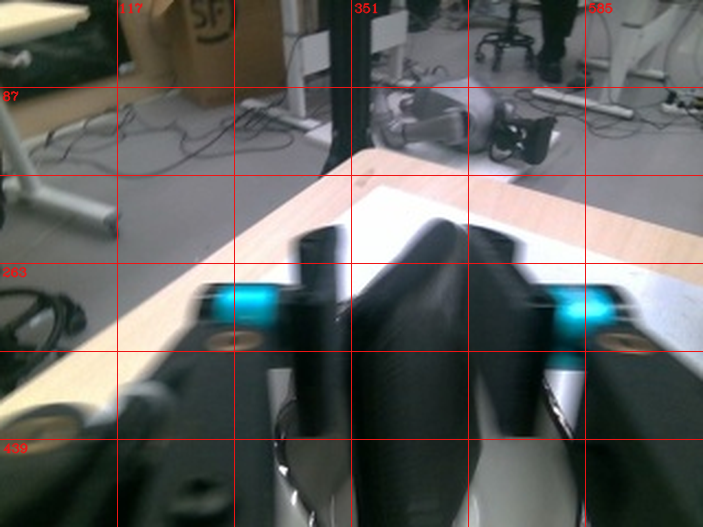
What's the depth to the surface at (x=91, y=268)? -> Around 4.4 feet.
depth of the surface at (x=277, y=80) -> Its depth is about 7.9 feet.
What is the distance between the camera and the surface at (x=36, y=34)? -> 3.6 feet, roughly.
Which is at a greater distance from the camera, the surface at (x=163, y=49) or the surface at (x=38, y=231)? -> I'd go with the surface at (x=163, y=49).
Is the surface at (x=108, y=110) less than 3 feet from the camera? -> No.
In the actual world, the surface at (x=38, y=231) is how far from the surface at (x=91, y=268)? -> I get 1.0 feet.
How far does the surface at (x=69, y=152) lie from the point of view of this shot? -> Around 6.4 feet.
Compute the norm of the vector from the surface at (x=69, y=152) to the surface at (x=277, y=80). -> I get 3.3 feet.
